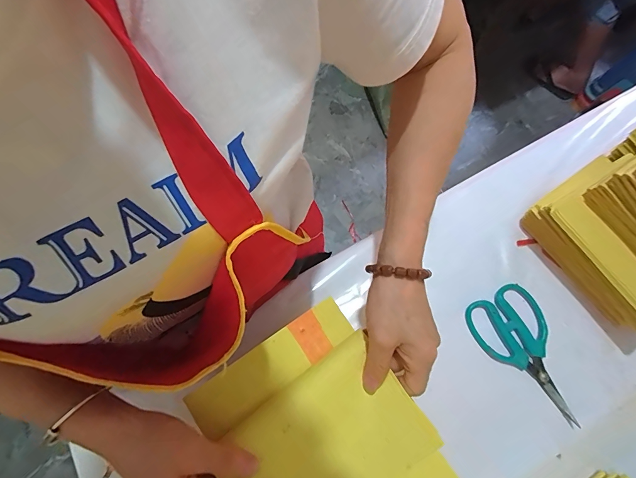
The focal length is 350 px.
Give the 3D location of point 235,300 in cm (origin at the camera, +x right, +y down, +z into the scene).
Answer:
(-4.9, 3.7, 21.1)

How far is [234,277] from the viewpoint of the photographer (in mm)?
202

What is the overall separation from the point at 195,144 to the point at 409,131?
198mm

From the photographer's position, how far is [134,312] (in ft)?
0.645

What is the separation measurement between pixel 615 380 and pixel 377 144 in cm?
125.6

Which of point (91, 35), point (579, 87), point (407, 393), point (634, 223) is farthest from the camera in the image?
point (579, 87)

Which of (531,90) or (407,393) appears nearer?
(407,393)

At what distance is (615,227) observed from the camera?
368 millimetres

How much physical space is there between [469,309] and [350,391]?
19.6 cm

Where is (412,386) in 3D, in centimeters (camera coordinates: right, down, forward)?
(7.7, 12.1, 28.9)

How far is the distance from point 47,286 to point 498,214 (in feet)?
1.534

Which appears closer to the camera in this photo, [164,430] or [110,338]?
[110,338]

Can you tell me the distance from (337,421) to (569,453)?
0.272m

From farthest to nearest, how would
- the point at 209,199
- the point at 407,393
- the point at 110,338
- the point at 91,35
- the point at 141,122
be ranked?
the point at 407,393
the point at 110,338
the point at 209,199
the point at 141,122
the point at 91,35

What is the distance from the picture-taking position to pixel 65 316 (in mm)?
171

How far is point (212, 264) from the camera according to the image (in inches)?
8.10

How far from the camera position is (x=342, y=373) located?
30.2 cm

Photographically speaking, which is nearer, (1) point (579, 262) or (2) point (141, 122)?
(2) point (141, 122)

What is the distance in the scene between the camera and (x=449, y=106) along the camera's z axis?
28.8 cm

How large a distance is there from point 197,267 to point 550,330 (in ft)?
1.312

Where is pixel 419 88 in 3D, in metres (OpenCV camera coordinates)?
(0.082, -0.121, 0.285)

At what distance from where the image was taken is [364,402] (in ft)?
0.980

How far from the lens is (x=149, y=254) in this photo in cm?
17.3
